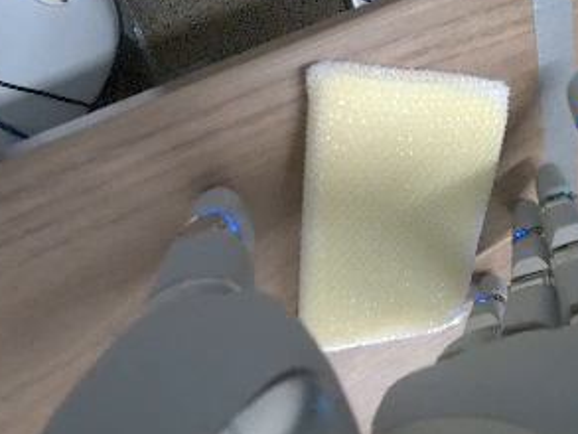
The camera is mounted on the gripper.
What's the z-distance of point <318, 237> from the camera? Looks like 16 cm.
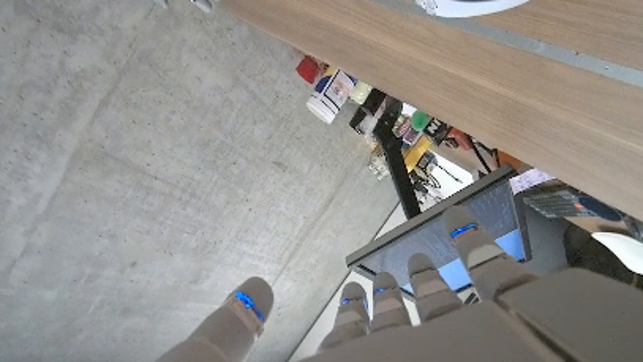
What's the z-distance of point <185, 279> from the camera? Looks like 140 cm.
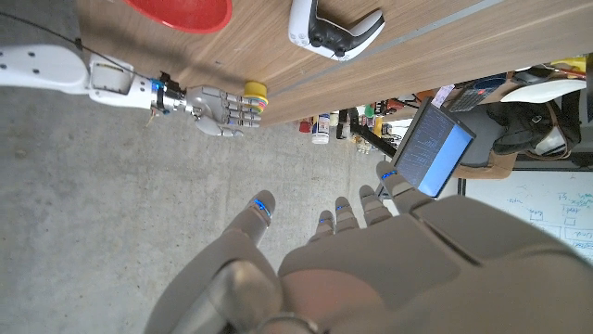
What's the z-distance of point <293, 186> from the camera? Looks like 143 cm.
